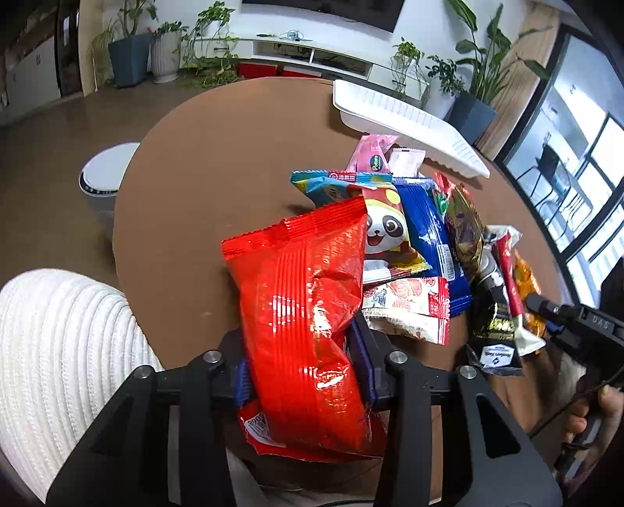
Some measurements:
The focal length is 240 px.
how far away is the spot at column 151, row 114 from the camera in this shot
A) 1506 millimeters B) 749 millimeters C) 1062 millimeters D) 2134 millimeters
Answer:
C
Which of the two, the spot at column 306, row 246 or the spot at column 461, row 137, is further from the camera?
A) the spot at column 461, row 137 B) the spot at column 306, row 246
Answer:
A
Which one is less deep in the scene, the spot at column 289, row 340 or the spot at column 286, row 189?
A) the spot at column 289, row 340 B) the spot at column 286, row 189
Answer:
A
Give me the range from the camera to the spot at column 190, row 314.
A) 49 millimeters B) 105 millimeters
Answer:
B
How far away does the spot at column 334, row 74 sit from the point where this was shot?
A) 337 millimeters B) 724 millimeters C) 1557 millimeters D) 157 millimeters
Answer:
C
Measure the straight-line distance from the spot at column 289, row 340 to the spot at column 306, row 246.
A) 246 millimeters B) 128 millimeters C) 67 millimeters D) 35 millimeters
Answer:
D
